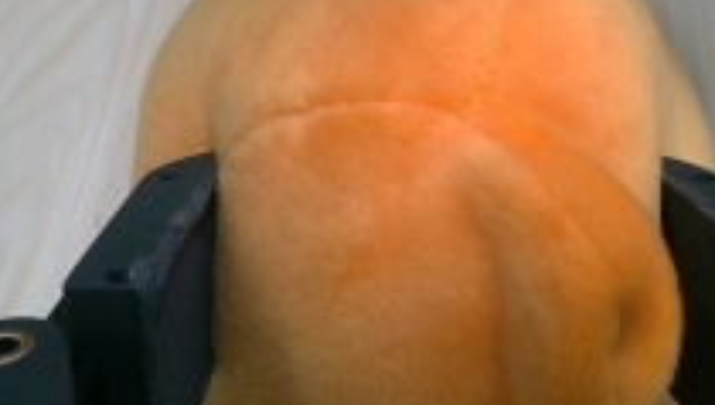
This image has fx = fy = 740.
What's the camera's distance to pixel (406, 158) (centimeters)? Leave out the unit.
7.6
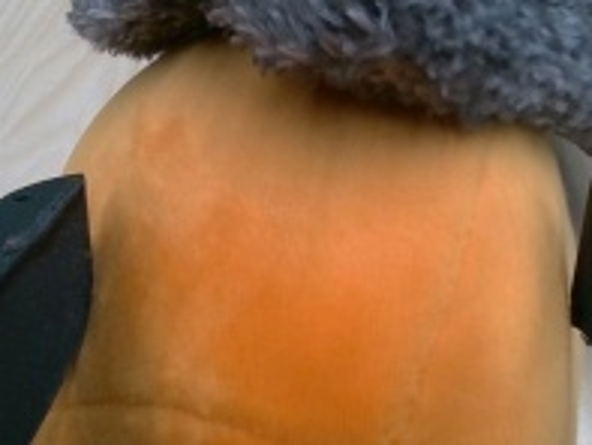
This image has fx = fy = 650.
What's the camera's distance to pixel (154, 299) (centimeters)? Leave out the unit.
8.9
